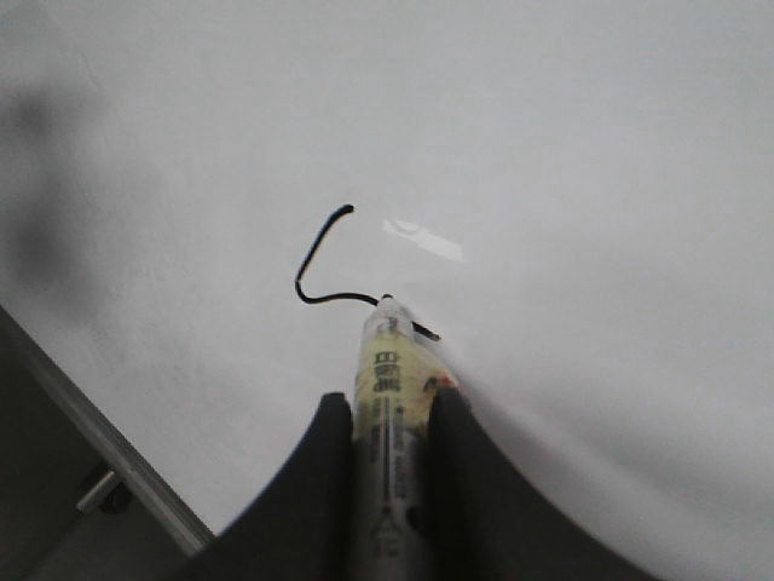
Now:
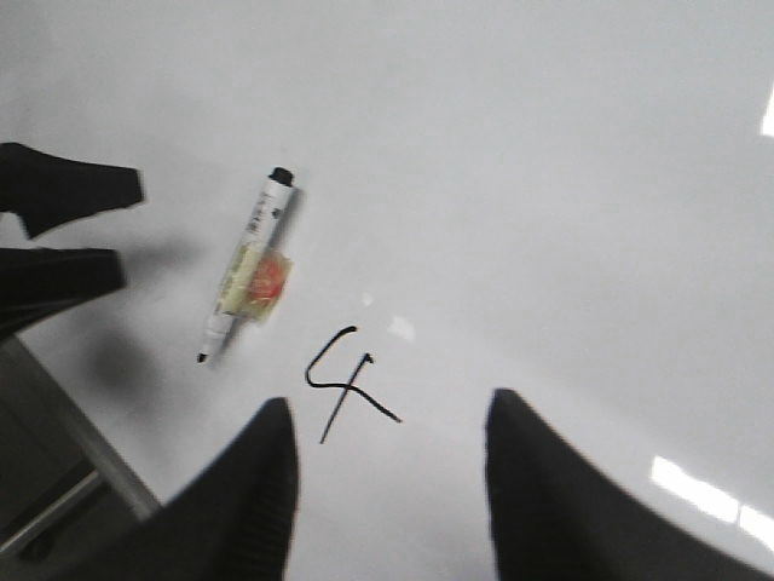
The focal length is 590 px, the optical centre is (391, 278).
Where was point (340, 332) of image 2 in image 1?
[332, 216]
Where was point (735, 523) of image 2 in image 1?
out of view
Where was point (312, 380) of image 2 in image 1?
[305, 293]
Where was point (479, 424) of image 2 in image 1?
[557, 323]
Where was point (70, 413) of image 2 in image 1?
[48, 370]
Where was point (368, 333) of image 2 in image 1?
[370, 211]
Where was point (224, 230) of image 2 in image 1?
[171, 107]
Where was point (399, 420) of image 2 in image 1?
[431, 333]
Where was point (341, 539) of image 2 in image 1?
hidden
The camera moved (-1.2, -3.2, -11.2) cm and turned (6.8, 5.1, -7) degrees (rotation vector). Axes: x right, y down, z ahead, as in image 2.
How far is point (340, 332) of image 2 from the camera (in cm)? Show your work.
In image 1: (332, 216)
Lens distortion: small
Without the rotation = (332, 216) rotated by (-6.8, -5.1, 7) degrees = (283, 276)
Shift in x = 283 - 340 = -57 px
Pixels from centre = 283 - 391 = -108 px
Depth = (focal length * move right - pixels from centre * move ahead) / shift = (590 * (-1.2) - (-108) * (-11.2)) / (-57) = (-708 - 1209.6) / (-57) = -1917.6 / (-57) = 33.6 cm
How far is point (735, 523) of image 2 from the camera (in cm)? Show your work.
In image 1: out of view, so can't triangulate
Depth: about 22.4 cm
